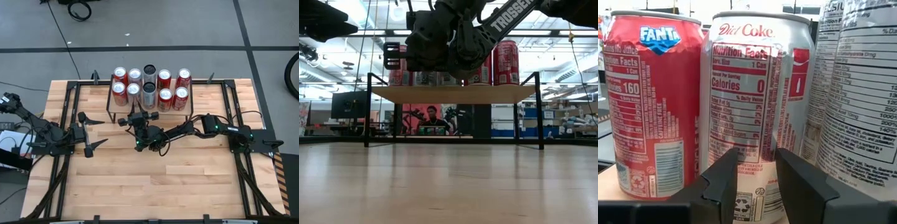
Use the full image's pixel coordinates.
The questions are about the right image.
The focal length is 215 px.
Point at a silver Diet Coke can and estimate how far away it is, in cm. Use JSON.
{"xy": [753, 98], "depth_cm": 10.2}
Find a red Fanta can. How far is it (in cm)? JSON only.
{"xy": [655, 104], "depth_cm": 12.4}
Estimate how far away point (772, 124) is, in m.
0.107
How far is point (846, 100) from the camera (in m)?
0.095
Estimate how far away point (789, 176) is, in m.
0.085
